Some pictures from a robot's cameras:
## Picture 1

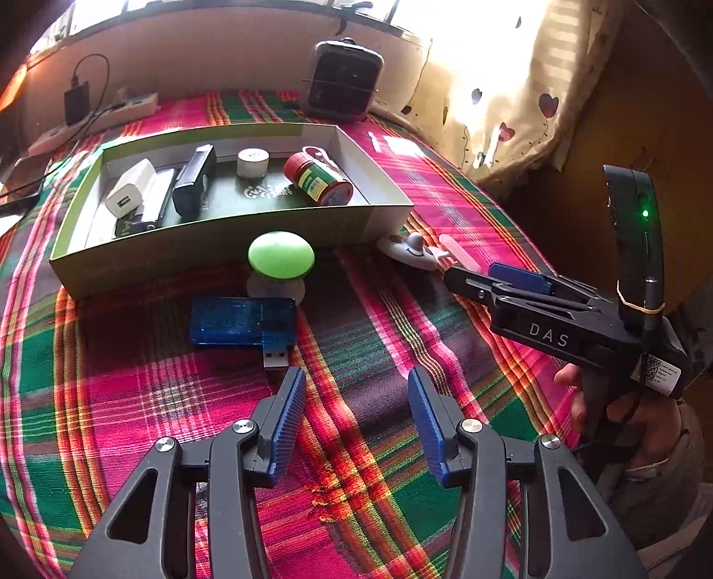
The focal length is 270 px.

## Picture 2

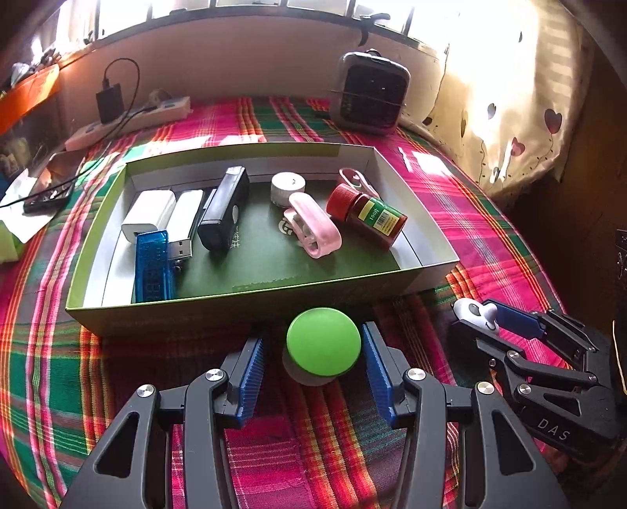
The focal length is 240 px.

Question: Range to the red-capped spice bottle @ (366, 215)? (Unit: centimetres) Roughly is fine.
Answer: 16

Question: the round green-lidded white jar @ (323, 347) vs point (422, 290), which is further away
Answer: point (422, 290)

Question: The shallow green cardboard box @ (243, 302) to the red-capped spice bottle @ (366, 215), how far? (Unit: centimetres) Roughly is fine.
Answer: 10

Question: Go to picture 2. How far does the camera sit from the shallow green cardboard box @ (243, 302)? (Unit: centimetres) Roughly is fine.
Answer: 11

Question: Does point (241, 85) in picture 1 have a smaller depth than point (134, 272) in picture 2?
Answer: Nope

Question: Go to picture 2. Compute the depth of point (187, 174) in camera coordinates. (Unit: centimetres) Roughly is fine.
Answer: 18

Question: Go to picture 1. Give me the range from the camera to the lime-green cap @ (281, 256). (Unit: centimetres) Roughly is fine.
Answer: 13

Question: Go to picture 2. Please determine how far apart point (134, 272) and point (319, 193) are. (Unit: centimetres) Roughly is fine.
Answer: 16

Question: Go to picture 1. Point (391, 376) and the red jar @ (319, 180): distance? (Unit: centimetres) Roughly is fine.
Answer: 14

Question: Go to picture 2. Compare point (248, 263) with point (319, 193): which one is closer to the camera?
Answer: point (248, 263)

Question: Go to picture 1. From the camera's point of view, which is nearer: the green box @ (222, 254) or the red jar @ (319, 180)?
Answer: green box

